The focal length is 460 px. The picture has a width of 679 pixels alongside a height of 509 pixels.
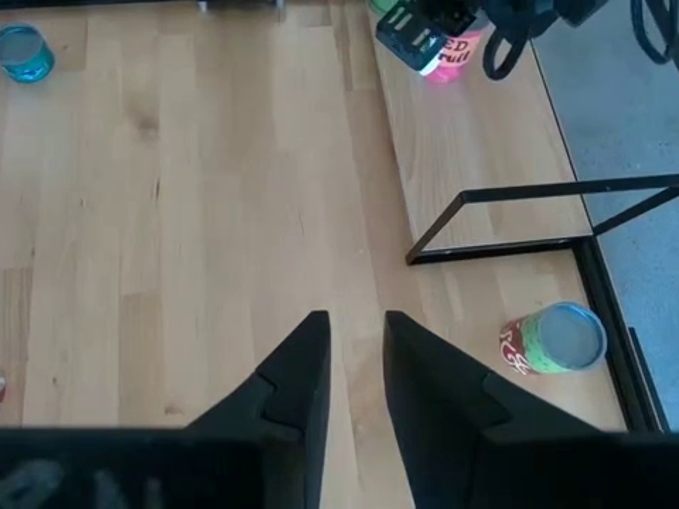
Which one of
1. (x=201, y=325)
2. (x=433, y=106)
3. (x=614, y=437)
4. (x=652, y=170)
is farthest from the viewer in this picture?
(x=652, y=170)

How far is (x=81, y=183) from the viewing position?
0.519m

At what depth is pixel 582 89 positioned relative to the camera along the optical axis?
5.714 feet

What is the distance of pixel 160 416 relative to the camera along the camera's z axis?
453mm

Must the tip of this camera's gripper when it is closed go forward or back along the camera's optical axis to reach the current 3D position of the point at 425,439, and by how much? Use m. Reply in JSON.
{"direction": "back", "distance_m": 0.033}

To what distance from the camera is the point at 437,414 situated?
70mm

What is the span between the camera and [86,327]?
1.543ft

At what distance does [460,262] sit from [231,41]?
416 mm

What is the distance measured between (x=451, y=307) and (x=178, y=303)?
303mm

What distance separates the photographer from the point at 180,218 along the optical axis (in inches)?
20.48

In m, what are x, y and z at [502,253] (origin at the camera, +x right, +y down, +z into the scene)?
(0.190, -0.001, 0.552)

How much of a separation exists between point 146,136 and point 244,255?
198mm

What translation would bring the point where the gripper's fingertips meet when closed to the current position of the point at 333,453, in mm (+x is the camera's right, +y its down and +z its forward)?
(-9, 183, 354)

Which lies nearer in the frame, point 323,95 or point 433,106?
point 433,106

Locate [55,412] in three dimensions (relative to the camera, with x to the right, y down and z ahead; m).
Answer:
(-0.286, 0.160, 0.441)

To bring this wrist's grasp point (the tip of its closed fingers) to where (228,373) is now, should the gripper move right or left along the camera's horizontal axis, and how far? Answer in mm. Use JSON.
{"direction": "left", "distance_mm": 119}

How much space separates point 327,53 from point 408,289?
0.337 m

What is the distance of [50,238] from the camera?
495 millimetres

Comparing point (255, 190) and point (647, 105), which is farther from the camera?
point (647, 105)

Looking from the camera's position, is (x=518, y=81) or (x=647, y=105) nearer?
(x=518, y=81)

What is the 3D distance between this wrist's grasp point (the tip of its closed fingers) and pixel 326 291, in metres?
0.406

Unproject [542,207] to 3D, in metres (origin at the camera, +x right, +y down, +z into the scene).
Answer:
(0.225, -0.053, 0.526)

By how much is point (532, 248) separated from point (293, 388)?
21.44 inches

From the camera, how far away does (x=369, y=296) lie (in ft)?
1.701

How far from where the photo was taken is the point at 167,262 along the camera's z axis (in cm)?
50.2

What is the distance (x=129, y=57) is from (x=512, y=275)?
0.555 meters

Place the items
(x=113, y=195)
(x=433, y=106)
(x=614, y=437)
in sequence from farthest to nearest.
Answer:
(x=433, y=106) → (x=113, y=195) → (x=614, y=437)
